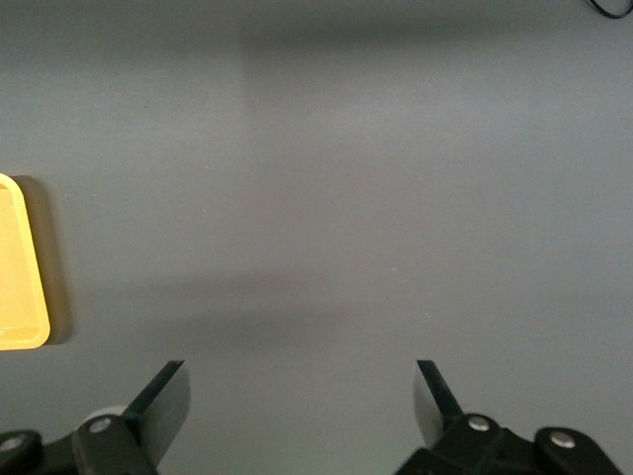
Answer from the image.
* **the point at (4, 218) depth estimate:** 56.6 cm
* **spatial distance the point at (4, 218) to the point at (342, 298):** 52.0 cm
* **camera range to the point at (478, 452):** 9.3 cm
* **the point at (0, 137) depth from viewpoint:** 54.6 cm
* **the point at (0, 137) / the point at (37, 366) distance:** 36.0 cm
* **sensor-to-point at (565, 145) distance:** 53.2 cm
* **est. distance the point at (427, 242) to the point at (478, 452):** 48.6 cm
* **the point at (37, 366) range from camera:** 61.3 cm
